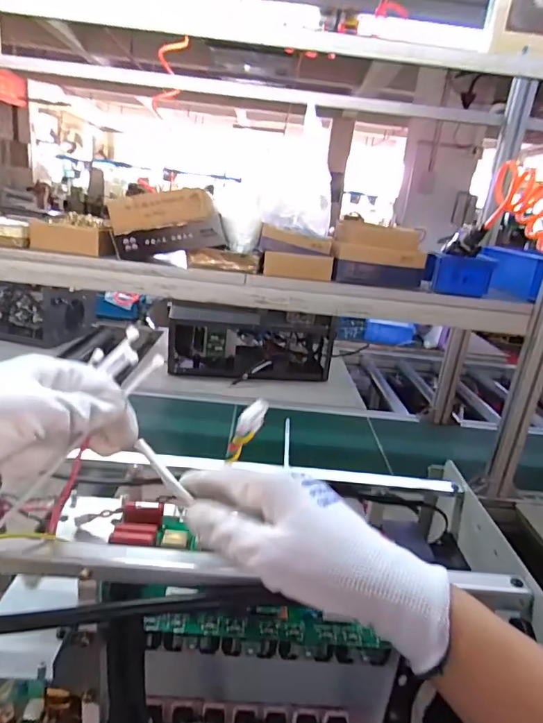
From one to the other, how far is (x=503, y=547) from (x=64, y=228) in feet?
2.81

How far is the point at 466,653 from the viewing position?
0.809ft

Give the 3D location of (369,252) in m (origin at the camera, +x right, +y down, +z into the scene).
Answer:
(0.186, -0.209, 0.879)

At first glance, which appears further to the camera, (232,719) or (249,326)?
(249,326)

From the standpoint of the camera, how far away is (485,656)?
24.1cm

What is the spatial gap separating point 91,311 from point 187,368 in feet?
1.79

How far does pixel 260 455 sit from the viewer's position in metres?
1.20

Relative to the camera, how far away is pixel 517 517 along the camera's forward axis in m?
0.94

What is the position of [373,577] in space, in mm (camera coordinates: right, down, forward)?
(54, 115, 245)

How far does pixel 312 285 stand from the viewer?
888 millimetres

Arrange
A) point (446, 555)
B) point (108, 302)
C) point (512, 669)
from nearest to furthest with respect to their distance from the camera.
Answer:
point (512, 669), point (446, 555), point (108, 302)

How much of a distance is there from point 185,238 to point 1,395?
644mm

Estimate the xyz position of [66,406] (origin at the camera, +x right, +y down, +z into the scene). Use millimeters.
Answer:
(-120, 26, 269)

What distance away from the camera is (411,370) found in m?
1.76

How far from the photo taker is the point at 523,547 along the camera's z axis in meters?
0.90

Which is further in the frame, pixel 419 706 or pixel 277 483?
pixel 419 706

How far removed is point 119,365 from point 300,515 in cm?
14.9

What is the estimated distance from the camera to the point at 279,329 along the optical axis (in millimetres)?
1492

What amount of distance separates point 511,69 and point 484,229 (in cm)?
26.7

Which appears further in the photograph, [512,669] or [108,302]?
[108,302]

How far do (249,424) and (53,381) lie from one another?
0.415 ft

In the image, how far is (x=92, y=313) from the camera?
1.76 meters

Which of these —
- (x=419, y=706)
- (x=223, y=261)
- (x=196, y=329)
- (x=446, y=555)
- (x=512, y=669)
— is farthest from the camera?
(x=196, y=329)
